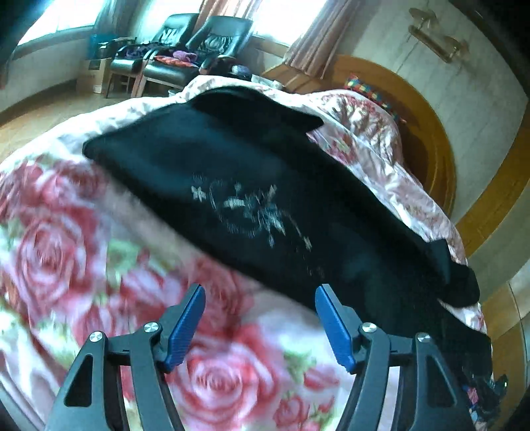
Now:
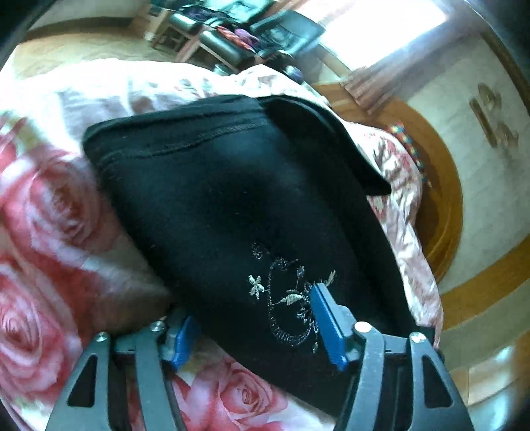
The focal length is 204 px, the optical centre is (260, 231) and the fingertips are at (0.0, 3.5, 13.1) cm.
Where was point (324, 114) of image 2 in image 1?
[242, 90]
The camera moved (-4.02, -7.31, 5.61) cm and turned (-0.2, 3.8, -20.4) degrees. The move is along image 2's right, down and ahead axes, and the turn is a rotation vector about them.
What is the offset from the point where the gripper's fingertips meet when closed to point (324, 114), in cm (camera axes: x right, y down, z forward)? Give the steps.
Match in image 1: (242, 90)
Lens distortion: too large to triangulate
Estimated depth ≈ 17.0 cm
Right of the camera ≈ 6.3 cm
Down from the camera ≈ -11.6 cm
Offset = (right, down, depth) - fingertips = (6.3, -11.6, 17.0) - (0.0, 3.5, 13.1) = (6.3, -15.1, 3.9) cm
If I closed now, would that point be between the fingertips? no
